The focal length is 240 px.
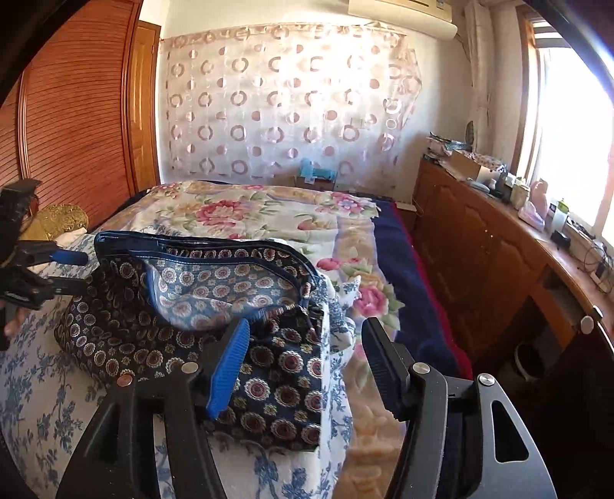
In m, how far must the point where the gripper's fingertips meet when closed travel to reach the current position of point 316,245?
0.824

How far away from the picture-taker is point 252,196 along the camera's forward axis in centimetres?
128.2

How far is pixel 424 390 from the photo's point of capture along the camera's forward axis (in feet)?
0.213

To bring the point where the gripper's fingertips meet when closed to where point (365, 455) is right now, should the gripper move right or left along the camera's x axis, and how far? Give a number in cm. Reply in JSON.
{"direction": "right", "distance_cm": 11.6}

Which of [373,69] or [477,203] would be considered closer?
[477,203]

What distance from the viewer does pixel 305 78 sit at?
1.443 meters

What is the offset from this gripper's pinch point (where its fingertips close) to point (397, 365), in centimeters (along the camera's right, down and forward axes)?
(3.3, 0.2, -5.0)

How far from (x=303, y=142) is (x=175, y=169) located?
1.229 m

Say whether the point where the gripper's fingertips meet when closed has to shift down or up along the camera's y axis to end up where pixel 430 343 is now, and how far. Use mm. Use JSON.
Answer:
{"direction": "down", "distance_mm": 182}

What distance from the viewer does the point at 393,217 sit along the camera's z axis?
123.8 centimetres

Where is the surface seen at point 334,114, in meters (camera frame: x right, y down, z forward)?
(0.216, -1.145, 1.598)

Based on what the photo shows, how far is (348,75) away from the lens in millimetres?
1389

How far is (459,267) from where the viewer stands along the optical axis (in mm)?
1142

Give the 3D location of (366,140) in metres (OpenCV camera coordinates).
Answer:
(0.466, -0.957, 1.679)

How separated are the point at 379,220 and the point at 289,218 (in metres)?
0.458

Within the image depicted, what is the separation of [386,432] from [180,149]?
2393mm

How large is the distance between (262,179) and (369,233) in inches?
49.77

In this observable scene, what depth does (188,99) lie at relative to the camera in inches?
60.79

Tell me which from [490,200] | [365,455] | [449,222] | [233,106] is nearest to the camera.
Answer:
[365,455]

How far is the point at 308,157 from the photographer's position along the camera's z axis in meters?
1.830

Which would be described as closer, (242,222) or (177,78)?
(242,222)

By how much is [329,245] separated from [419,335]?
1.633 ft

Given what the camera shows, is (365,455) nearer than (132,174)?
Yes

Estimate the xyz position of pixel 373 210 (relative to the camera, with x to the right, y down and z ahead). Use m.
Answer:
(0.365, -0.288, 1.274)

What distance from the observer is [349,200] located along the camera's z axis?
4.366ft

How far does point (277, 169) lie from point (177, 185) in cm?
86.3

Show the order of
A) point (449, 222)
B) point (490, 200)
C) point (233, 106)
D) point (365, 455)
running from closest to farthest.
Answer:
point (365, 455), point (490, 200), point (449, 222), point (233, 106)
